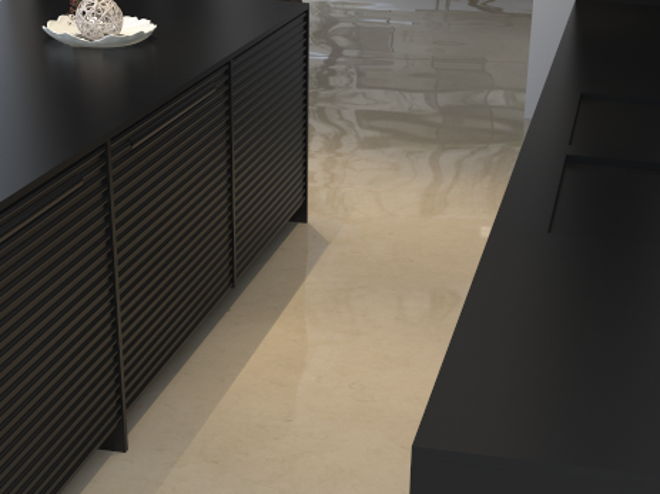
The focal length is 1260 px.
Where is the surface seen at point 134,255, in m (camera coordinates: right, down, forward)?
(-0.50, 0.02, 3.30)

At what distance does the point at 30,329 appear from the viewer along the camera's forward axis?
273 cm

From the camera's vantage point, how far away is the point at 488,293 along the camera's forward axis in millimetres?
2142

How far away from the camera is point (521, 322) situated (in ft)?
6.66

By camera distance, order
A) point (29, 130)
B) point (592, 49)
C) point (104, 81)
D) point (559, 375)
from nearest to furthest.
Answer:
1. point (559, 375)
2. point (29, 130)
3. point (104, 81)
4. point (592, 49)

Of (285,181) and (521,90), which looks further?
(521,90)

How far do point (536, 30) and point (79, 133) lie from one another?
3975 mm

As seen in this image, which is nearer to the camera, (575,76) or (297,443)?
(297,443)

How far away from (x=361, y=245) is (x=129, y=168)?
1.76 meters

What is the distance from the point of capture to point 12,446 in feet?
8.83

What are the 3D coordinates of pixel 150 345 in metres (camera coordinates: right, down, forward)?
(-0.48, 0.27, 3.46)

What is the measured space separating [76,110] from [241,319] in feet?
3.76

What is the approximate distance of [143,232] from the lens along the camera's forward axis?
10.9 ft

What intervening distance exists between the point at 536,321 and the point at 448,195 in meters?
3.41

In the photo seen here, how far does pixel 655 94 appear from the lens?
356cm

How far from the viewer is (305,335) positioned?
4.04 metres

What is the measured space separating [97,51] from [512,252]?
6.33 ft

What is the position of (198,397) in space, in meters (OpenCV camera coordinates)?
(-0.37, 0.43, 3.62)

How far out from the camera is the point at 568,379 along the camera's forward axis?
1.84m

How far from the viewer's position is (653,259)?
2.31m

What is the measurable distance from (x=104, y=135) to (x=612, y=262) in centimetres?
130

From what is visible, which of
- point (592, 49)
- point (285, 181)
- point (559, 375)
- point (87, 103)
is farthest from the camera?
point (285, 181)

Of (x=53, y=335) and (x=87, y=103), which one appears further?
(x=87, y=103)
